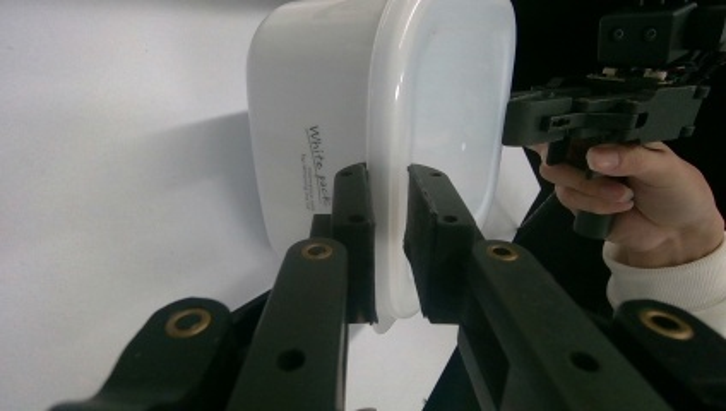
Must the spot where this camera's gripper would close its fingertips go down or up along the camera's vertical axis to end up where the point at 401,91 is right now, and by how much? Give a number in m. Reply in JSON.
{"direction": "up", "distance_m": 0.028}

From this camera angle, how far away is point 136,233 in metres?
0.129

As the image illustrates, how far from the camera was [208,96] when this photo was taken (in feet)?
0.548

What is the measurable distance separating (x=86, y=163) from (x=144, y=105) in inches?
1.31

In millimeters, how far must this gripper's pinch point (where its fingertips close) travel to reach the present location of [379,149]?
12

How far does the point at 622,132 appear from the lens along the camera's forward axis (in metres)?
0.190

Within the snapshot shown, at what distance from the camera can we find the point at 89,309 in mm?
113

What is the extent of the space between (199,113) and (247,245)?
6.1 centimetres

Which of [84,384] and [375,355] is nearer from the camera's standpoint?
[84,384]

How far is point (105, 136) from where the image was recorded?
131mm

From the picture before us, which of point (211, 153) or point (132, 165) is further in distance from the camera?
point (211, 153)

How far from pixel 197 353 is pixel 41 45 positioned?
0.437 ft

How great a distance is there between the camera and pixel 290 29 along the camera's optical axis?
5.51 inches

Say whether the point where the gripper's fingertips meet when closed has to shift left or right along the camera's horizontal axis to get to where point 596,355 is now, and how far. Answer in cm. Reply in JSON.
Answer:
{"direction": "right", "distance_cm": 2.8}

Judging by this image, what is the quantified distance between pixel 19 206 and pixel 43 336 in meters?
0.038

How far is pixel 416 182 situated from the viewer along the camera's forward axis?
0.331 feet

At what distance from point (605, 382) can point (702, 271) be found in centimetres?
31.0

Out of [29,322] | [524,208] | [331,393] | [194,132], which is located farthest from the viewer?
[524,208]

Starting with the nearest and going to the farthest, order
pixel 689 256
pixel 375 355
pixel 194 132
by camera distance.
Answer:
pixel 194 132
pixel 375 355
pixel 689 256

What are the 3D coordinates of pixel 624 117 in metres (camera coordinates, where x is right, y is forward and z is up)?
(0.131, 0.185, 0.045)

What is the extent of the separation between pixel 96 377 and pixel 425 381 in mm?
171

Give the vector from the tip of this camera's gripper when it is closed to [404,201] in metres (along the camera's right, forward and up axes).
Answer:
(0.008, 0.007, -0.003)

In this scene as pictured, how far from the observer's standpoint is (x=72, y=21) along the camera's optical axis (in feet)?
0.437

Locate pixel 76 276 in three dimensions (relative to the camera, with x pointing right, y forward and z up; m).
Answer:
(-0.088, 0.113, -0.022)

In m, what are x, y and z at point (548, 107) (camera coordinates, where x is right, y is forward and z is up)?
(0.098, 0.196, 0.052)

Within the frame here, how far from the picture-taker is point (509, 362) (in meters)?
0.062

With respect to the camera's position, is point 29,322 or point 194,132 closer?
point 29,322
